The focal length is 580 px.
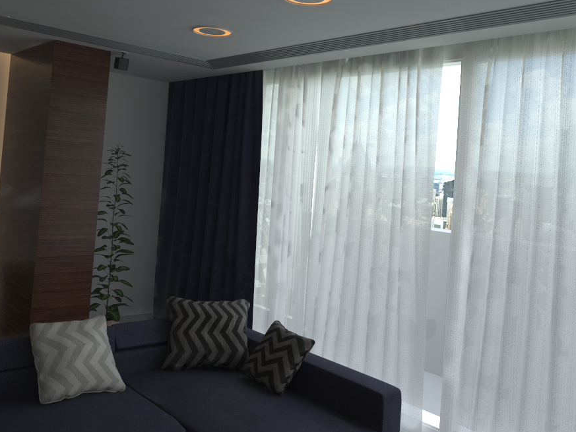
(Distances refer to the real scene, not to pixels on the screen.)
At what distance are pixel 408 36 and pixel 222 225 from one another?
2.62 metres

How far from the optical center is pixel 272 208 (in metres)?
4.94

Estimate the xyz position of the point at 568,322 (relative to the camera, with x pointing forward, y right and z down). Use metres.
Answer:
(3.18, 1.48, 0.56)

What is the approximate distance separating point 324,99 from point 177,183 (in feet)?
7.03

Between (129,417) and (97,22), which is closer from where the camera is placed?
(129,417)

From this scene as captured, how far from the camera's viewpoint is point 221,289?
5.44 m

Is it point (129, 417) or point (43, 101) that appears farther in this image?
point (43, 101)

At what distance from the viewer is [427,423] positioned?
3.98m

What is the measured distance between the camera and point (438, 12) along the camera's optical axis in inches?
115

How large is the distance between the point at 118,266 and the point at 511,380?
13.0 feet

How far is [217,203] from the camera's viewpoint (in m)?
5.49

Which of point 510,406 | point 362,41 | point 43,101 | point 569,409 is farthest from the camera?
point 43,101

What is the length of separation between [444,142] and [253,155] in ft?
6.06

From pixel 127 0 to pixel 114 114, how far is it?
2.81 metres

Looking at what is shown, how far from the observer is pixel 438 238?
3.92 m

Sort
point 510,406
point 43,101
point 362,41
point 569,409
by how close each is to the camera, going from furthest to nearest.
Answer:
point 43,101 → point 362,41 → point 510,406 → point 569,409

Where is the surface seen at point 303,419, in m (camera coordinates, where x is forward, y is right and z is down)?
(3.35, 0.08, 1.11)

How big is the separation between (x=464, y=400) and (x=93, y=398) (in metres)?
2.16

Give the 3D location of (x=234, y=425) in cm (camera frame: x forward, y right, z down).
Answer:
(321, -28, 110)

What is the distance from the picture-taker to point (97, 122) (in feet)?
15.0

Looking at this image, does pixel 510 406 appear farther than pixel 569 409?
Yes

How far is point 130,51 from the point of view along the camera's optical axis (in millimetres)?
4508

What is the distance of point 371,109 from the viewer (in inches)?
165
